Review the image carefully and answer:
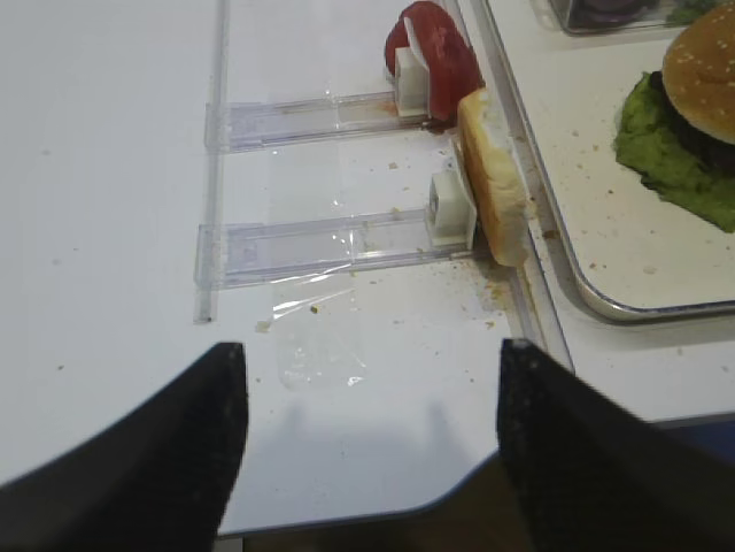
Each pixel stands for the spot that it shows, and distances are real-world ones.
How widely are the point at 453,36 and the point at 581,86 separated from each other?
11.4 cm

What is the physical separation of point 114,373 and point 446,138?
0.861ft

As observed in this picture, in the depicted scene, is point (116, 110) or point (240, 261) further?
point (116, 110)

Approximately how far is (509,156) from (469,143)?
0.031 meters

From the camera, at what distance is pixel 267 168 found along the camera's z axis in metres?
0.392

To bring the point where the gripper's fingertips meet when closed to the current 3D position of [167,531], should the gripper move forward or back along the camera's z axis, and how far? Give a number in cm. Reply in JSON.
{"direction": "back", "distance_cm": 4.6}

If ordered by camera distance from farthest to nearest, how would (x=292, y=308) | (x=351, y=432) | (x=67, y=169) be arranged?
(x=67, y=169) > (x=292, y=308) > (x=351, y=432)

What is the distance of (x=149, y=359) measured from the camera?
31.6cm

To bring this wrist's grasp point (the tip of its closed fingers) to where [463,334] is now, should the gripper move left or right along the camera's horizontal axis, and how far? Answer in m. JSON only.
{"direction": "right", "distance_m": 0.053}

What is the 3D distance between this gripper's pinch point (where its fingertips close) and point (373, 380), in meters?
0.192

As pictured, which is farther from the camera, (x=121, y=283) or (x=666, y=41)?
(x=666, y=41)

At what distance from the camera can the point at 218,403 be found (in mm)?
98

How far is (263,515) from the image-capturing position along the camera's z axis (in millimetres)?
271

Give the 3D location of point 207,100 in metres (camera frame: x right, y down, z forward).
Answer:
(-0.122, -0.112, 0.426)

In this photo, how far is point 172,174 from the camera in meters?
0.389

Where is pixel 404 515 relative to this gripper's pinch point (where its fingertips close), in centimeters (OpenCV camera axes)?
(1.6, 10.1, 15.4)

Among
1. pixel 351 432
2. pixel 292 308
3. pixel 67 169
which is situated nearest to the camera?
pixel 351 432

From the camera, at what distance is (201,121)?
415 mm

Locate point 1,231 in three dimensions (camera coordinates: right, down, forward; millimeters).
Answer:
(-237, -12, 366)

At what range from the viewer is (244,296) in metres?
0.340

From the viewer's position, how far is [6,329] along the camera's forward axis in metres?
0.329

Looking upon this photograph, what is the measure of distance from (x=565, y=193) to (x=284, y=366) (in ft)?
0.664

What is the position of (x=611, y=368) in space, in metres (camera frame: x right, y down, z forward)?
(0.130, 0.063, 0.303)

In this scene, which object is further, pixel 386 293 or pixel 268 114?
pixel 268 114

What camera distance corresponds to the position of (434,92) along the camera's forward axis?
369 mm

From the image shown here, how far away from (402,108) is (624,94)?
0.523 ft

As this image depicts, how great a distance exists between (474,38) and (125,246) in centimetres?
30.2
